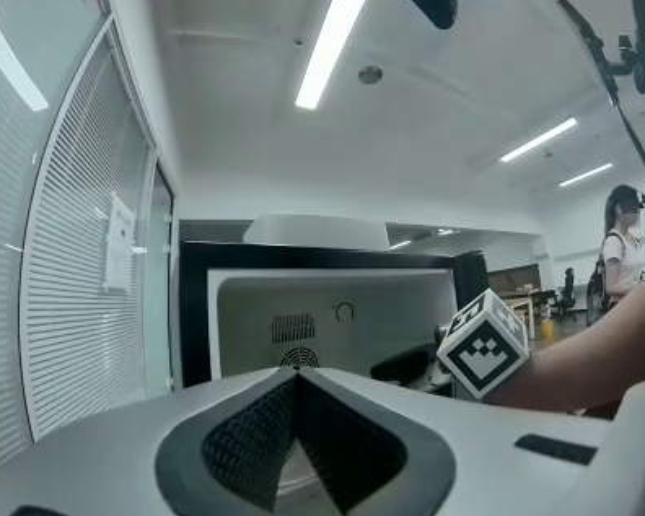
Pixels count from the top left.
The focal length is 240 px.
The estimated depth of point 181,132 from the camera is 2.36 meters.
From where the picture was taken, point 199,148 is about 2.76 meters away.
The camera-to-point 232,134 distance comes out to 2.97 meters.
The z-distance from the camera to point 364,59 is 2.24 meters.
